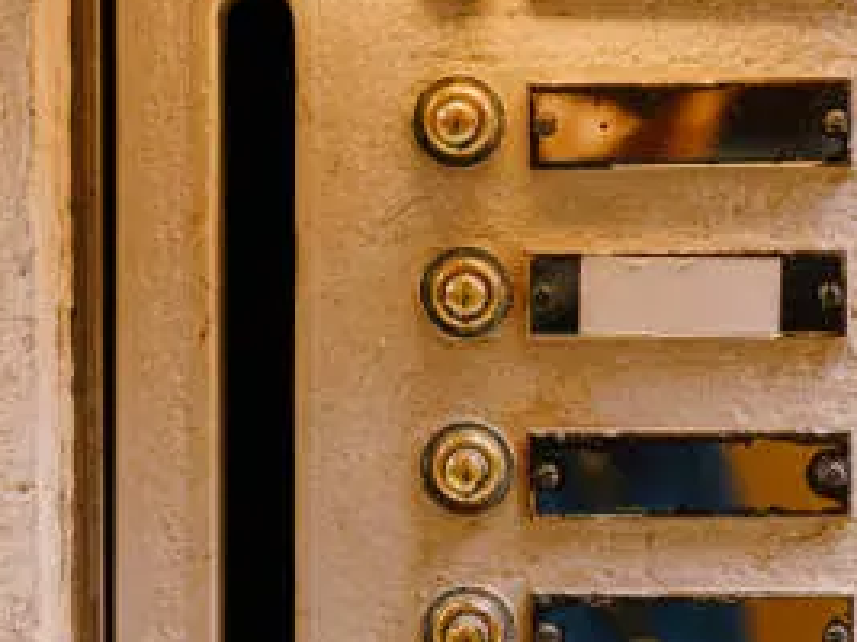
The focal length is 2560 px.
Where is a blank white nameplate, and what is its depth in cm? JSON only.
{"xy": [685, 296], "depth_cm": 65.6}
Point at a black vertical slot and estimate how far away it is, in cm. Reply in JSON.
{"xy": [261, 412], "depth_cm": 68.3}
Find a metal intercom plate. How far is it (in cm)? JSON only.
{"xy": [460, 418], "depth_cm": 66.0}
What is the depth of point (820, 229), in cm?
65.9
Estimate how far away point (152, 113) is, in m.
0.660
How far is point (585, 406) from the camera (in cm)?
65.8
